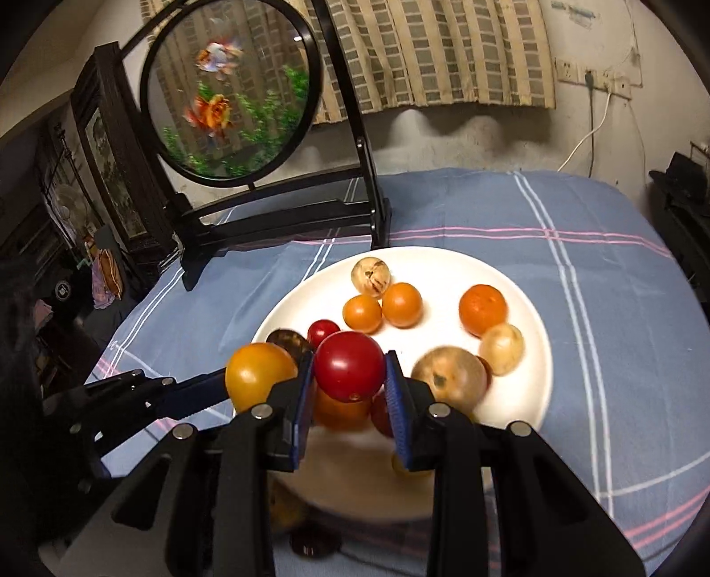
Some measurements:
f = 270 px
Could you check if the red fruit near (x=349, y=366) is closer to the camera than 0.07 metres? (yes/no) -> No
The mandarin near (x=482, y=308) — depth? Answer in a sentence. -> I'd estimate 0.203 metres.
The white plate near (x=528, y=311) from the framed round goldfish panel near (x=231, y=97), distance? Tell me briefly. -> Looks like 0.406 metres.
